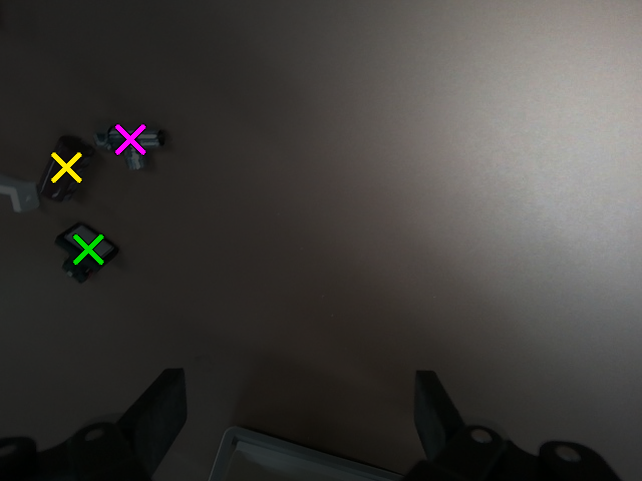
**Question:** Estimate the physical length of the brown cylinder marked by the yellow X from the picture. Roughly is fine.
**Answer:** 3 in.

